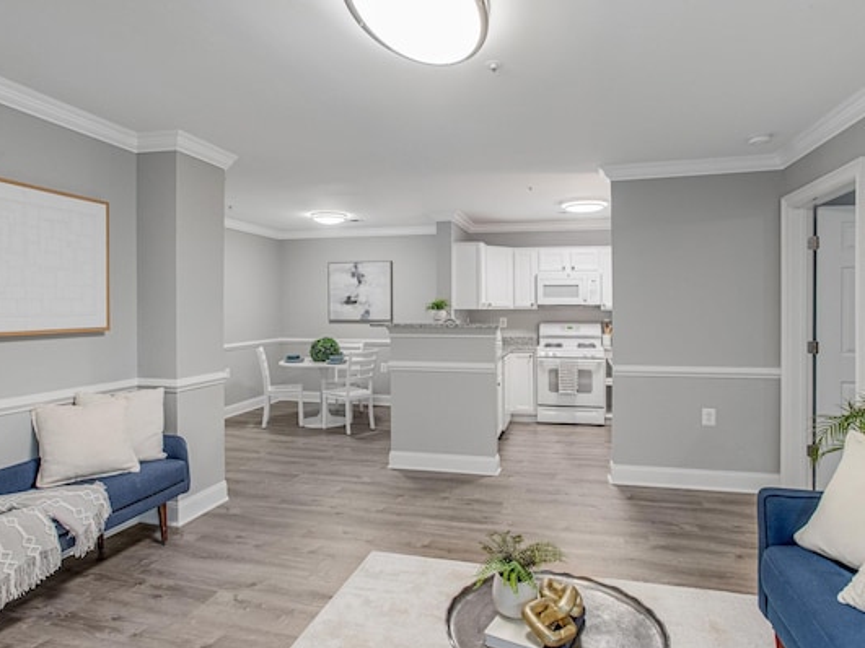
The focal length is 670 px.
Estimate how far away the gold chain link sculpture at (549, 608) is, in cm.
190.5
